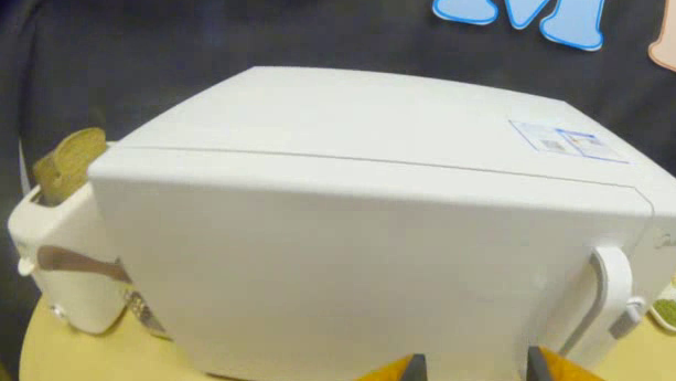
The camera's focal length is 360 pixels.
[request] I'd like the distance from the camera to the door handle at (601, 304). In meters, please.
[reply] The door handle at (601, 304) sits 0.158 m from the camera.
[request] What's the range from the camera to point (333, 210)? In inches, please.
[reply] From the viewpoint of this photo, point (333, 210) is 7.0 in away.
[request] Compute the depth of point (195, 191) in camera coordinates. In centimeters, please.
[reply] Measured from the camera, point (195, 191) is 18.4 cm away.
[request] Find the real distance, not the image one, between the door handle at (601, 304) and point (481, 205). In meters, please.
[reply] The segment joining the door handle at (601, 304) and point (481, 205) has a length of 0.109 m.
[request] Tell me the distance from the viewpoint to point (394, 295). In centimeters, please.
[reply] Looking through the camera, point (394, 295) is about 20.5 cm away.
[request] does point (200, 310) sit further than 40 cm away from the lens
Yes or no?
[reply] No.
